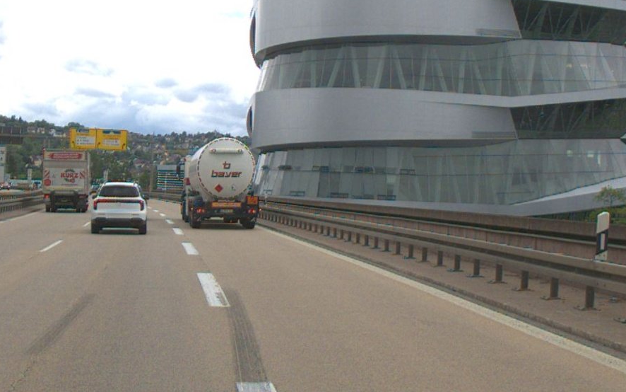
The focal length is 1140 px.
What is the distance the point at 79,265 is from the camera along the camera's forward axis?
22260 mm

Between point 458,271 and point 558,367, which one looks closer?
point 558,367

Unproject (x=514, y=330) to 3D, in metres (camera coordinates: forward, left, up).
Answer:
(13.39, -2.28, -1.46)

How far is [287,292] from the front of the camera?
17.5 m

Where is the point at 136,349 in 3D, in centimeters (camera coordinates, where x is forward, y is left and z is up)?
(1085, 169, -141)

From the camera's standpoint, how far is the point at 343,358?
10.8 m

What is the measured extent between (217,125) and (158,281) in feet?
81.2

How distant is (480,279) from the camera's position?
1961 centimetres

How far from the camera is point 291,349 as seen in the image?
37.0ft

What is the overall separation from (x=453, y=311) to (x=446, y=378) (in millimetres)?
5468

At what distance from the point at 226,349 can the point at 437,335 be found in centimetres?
274

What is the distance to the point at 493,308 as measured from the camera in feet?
51.7

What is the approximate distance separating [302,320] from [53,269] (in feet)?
28.1

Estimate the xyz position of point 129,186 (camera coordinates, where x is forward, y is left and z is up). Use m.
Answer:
(36.62, 5.94, 0.30)

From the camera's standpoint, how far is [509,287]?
59.7ft

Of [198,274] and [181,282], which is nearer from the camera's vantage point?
[181,282]

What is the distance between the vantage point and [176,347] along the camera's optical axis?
11224mm

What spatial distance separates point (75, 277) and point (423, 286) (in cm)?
588

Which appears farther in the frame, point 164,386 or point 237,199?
point 237,199

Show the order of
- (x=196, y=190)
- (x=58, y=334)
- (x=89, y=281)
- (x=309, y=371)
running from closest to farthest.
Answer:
(x=309, y=371) → (x=58, y=334) → (x=89, y=281) → (x=196, y=190)

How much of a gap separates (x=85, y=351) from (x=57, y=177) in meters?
55.0

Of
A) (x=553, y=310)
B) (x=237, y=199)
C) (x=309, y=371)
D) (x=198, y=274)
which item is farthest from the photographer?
(x=237, y=199)

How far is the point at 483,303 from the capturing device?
16399 millimetres
